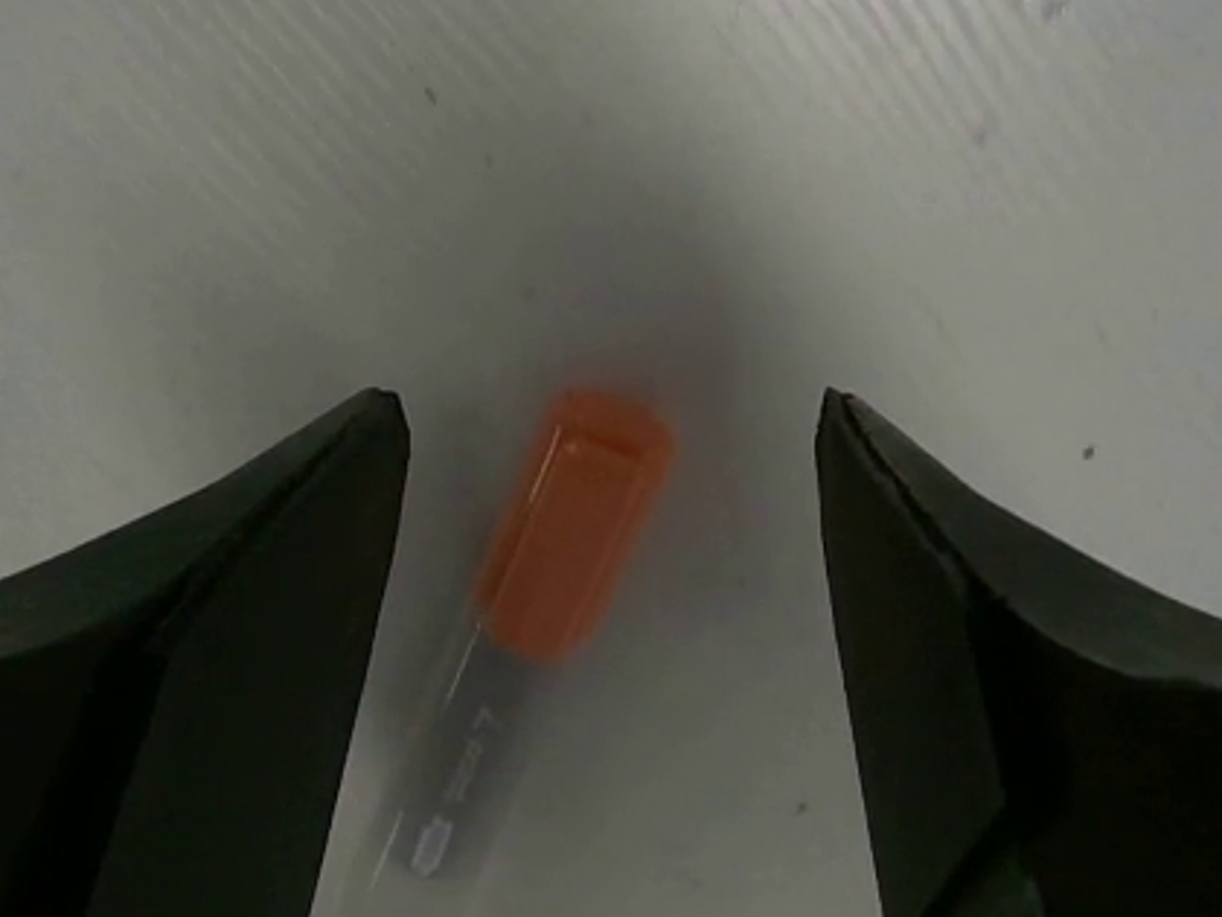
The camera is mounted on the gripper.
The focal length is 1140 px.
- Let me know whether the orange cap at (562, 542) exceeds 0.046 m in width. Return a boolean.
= false
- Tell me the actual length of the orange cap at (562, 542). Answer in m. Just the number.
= 0.047
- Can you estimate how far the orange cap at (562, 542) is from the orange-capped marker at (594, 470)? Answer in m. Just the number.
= 0.014
